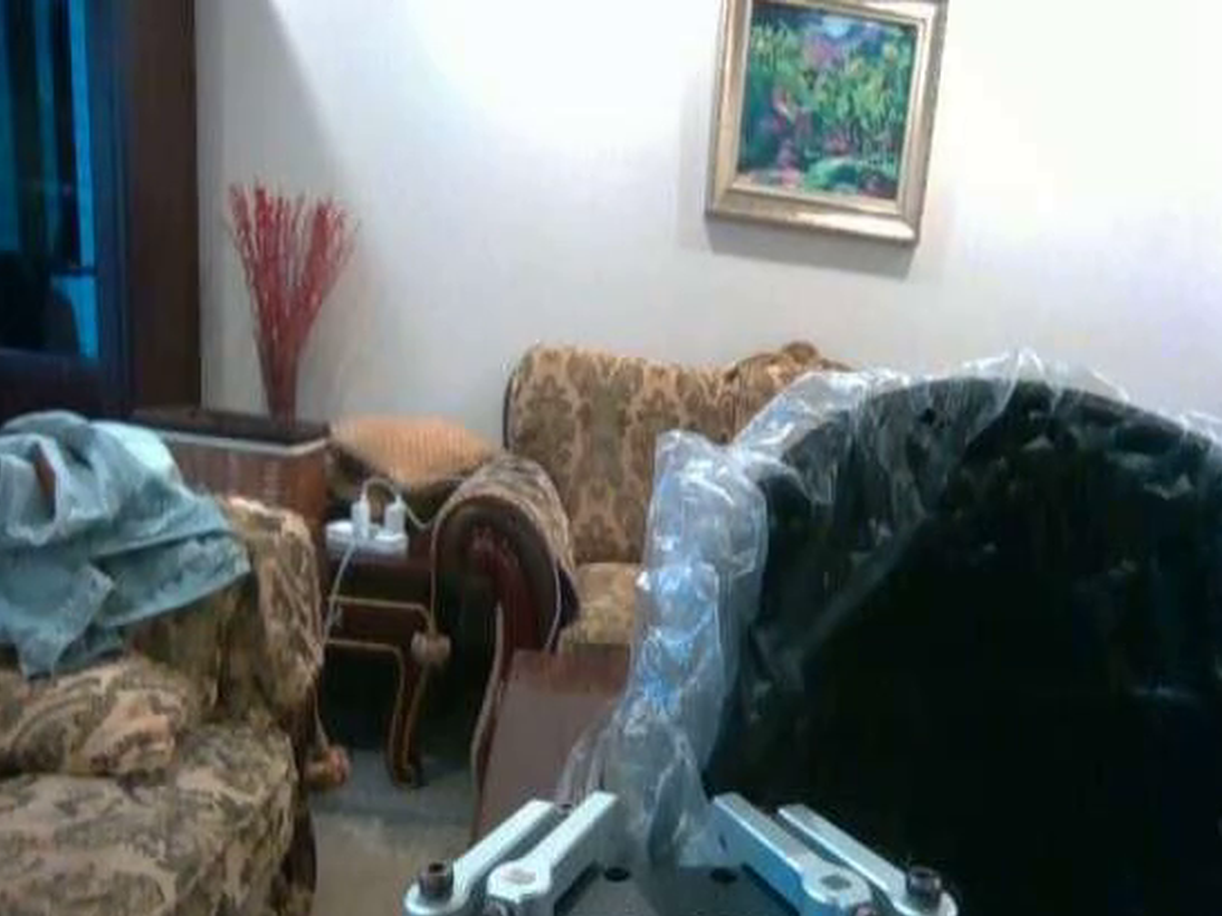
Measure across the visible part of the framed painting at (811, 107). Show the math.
Physical span ≈ 79.2 cm
Edge pixels: (717, 97), (932, 122)
Span in pixels = sqrt((932 - 717)^2 + (122 - 97)^2) = 216 px
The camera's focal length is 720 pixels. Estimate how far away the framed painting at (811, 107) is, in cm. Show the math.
Depth = focal length * physical span / span in pixels = 720 * 79.2 / 216 = 264.0 cm
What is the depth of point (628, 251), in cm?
265.7
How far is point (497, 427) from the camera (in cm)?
271.5
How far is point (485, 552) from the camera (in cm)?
184.5
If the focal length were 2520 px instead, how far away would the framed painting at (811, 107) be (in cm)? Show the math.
Depth = focal length * physical span / span in pixels = 2520 * 79.2 / 216 = 924.0 cm
